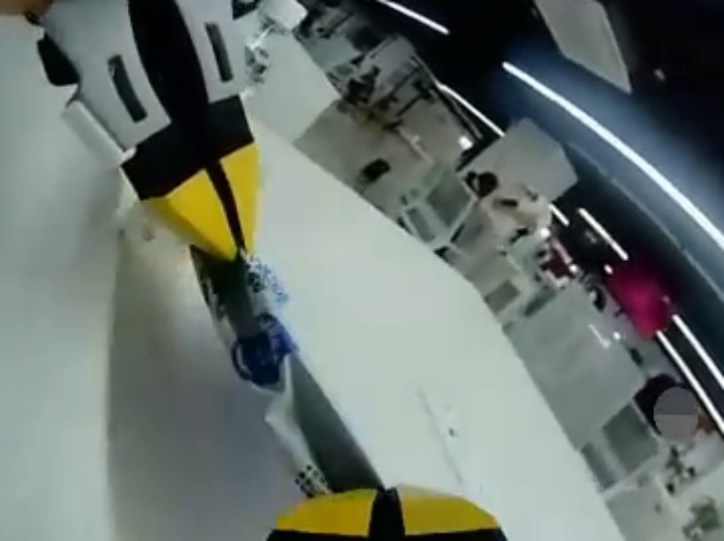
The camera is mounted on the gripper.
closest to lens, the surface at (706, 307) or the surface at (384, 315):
the surface at (384, 315)
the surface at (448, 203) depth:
2.84 meters
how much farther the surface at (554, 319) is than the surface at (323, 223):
0.75 meters
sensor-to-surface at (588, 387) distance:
1.27 meters
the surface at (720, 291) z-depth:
3.58 meters
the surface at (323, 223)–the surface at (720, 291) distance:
5.10 meters
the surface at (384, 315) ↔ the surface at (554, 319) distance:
1.02 meters
